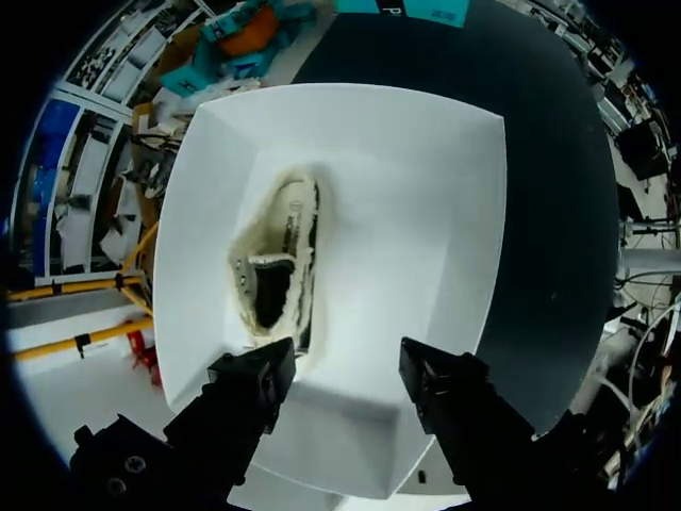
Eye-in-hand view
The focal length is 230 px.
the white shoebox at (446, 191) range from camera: 25.1 centimetres
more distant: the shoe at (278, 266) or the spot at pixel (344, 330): the spot at pixel (344, 330)
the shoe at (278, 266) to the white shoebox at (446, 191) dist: 21.4 centimetres
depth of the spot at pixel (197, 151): 18.6 centimetres
